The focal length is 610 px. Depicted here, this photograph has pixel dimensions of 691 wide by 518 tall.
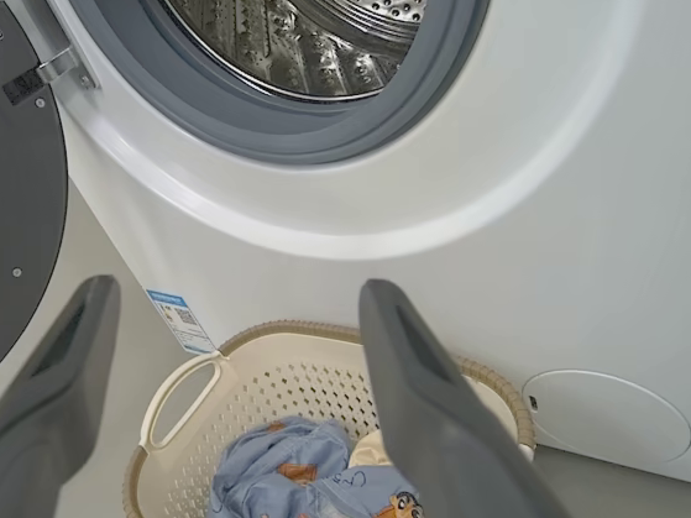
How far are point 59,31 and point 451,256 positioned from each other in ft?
1.163

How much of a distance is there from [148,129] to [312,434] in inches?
12.43

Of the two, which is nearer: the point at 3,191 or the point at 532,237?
the point at 532,237

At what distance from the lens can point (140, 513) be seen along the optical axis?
1.493ft

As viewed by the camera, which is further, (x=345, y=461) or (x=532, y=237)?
(x=345, y=461)

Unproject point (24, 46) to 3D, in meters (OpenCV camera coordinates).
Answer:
(-0.258, -0.171, 0.443)

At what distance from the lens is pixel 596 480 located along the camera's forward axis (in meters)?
0.536

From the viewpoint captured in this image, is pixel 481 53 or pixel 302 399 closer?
pixel 481 53

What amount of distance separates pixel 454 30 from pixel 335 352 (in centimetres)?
32.0

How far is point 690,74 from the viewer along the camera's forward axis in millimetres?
290

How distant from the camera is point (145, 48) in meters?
0.460

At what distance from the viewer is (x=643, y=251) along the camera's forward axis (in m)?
0.368

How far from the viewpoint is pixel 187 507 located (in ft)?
1.746

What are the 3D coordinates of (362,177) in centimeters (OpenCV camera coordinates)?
(1.1, -5.8, 44.9)

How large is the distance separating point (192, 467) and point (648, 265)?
1.283 feet

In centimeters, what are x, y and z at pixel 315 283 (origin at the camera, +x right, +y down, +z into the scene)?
(-2.7, 2.2, 53.6)

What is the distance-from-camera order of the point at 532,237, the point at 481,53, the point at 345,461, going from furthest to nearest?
the point at 345,461
the point at 532,237
the point at 481,53

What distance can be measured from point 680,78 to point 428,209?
179 millimetres

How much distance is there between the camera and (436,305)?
0.479 metres

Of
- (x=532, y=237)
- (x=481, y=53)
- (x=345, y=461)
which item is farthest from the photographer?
(x=345, y=461)

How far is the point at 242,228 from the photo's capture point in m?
0.524

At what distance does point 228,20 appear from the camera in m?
0.526

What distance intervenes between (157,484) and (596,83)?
433mm
